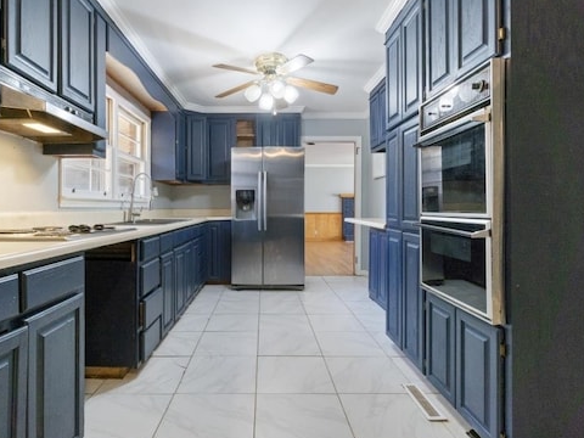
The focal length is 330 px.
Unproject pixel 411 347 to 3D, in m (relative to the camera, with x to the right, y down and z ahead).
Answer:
(0.73, 0.79, 2.14)

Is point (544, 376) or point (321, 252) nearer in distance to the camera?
point (544, 376)

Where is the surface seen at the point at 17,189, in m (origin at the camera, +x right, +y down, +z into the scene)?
(-1.58, -0.17, 1.78)

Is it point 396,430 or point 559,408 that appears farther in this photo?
point 396,430

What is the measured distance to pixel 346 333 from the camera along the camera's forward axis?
2.68 metres

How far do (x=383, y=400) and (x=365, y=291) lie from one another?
232 cm

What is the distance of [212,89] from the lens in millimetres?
3745

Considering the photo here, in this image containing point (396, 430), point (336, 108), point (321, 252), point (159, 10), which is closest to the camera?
point (396, 430)

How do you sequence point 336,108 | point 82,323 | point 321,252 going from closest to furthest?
1. point 82,323
2. point 336,108
3. point 321,252

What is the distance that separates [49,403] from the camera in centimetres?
104

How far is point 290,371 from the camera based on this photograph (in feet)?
6.67

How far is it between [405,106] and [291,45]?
3.97 ft

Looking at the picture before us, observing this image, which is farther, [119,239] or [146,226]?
[146,226]

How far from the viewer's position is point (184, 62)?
9.99ft

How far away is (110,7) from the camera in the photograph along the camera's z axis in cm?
214

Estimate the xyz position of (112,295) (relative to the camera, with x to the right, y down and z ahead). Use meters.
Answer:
(-1.05, 0.44, 1.87)

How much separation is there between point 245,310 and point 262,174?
160 centimetres

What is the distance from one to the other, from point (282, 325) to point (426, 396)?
49.6 inches

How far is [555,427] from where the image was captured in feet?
4.29

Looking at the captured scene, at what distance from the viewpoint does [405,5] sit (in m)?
2.17

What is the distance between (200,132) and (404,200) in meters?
3.07

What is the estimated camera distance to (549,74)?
1.28 m

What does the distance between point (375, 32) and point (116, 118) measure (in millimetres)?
2386
